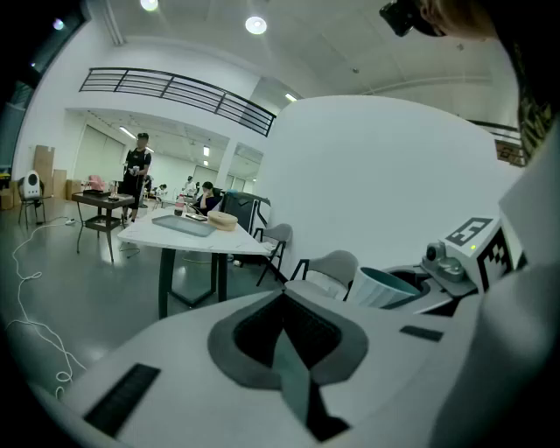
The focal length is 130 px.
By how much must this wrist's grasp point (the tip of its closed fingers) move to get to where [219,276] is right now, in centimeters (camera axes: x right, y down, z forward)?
(-40.0, 27.7, 65.5)

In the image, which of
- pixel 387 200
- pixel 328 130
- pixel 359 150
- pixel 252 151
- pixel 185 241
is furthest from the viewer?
pixel 252 151

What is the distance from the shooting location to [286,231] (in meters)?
1.78

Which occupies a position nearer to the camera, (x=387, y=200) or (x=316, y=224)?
(x=387, y=200)

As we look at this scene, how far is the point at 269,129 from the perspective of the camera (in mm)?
3219

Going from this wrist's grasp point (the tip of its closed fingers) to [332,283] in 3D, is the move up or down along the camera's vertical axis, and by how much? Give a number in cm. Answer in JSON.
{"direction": "down", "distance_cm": 52.8}

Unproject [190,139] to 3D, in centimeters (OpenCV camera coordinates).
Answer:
(-289.1, -274.6, 329.8)

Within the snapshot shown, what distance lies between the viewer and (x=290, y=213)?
75.95 inches

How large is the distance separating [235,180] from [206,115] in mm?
3105

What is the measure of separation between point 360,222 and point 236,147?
11.818 feet

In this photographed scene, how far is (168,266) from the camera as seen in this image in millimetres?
560

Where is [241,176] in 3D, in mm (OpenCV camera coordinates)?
(-1616, -2042, 5195)

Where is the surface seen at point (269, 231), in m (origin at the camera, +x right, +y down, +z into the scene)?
(-0.173, 0.093, 1.938)

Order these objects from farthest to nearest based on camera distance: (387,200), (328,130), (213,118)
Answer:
(213,118) → (328,130) → (387,200)

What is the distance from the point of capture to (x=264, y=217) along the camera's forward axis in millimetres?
2067

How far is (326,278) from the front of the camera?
50.17 inches

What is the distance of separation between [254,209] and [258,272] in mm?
935

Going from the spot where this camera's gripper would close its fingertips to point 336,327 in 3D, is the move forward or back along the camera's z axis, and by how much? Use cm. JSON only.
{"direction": "back", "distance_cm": 5.4}

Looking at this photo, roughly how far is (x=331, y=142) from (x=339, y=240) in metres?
1.28

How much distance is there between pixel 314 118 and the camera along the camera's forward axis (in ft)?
6.10

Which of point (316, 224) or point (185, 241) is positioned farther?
point (316, 224)

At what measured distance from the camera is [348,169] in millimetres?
1277

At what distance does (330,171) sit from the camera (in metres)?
1.47

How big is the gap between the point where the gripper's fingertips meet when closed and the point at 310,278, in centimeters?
147.6

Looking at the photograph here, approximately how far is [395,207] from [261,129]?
3.69 m

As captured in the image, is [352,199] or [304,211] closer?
[352,199]

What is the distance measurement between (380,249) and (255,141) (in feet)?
11.47
